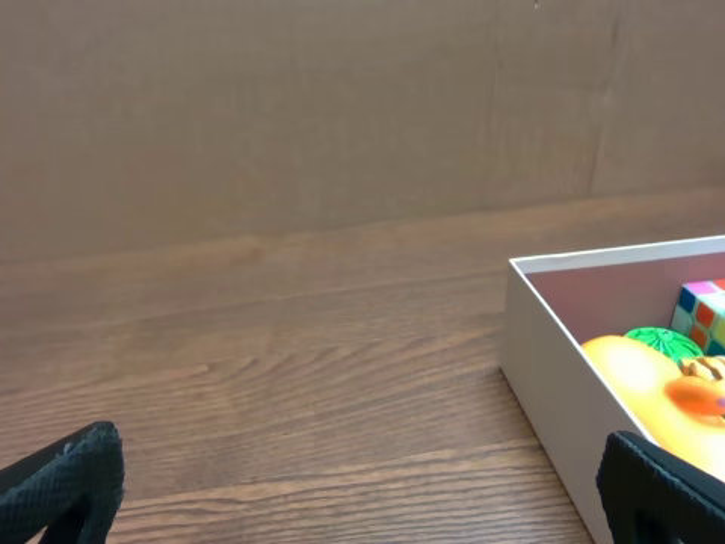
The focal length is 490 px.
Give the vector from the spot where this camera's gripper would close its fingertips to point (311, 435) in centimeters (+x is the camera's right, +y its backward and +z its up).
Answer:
(-3.3, -22.8, -7.4)

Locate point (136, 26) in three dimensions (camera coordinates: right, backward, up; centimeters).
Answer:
(-22.6, -48.9, 24.6)

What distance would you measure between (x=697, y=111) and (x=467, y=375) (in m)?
0.506

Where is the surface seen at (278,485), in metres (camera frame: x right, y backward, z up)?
(-0.050, -0.290, -0.127)

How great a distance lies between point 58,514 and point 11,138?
58.8 cm

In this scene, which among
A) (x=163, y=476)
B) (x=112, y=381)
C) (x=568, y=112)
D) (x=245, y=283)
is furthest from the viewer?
(x=568, y=112)

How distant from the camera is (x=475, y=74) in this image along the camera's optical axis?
0.555 metres

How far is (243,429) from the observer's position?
13.03 inches

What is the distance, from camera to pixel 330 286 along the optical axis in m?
0.490

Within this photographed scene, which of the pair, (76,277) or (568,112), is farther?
(568,112)

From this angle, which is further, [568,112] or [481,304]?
[568,112]

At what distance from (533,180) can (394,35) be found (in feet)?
0.826

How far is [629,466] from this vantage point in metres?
0.085

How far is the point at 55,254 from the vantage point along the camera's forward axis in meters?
0.596

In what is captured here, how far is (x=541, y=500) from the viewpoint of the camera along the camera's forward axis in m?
0.270

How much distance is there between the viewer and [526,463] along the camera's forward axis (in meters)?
0.292

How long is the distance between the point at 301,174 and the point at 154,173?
0.167 metres

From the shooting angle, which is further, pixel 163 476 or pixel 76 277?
pixel 76 277

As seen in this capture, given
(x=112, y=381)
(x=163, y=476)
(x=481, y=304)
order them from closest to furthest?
1. (x=163, y=476)
2. (x=112, y=381)
3. (x=481, y=304)

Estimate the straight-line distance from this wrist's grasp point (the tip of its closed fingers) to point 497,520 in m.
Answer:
0.207

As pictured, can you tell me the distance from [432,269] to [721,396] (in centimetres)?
30.5

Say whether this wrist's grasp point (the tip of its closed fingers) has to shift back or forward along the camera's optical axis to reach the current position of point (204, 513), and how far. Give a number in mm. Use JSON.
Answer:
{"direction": "forward", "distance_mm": 182}

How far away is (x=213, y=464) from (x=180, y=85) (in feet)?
1.304

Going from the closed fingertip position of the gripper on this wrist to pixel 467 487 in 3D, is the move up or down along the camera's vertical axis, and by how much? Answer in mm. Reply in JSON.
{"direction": "down", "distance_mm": 90}

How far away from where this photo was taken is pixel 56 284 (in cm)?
53.4

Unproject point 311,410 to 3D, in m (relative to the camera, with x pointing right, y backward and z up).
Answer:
(-0.035, -0.344, -0.097)

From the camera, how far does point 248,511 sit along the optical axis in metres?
0.277
